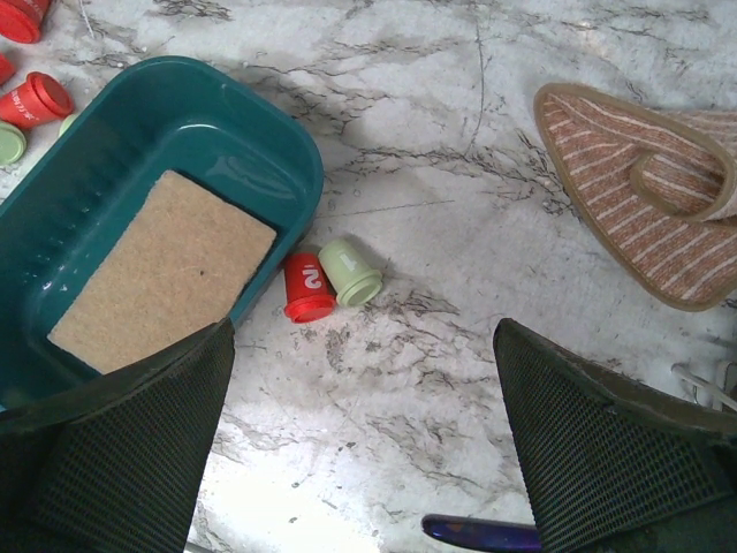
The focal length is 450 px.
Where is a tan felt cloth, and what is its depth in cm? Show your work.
Position in the image: (180, 265)
Edge pixels: (103, 372), (224, 201)
Size in pixels = √((224 - 103)² + (372 - 201)²) = 209 px
Actual size ≈ 14.8 cm
Depth = focal length · actual size / size in pixels = 450 · 14.8 / 209 = 31.9 cm
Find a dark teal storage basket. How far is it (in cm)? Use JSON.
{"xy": [169, 114], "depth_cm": 34.1}
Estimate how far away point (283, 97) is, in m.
0.370
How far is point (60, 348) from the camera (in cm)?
32.3
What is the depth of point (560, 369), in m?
0.099
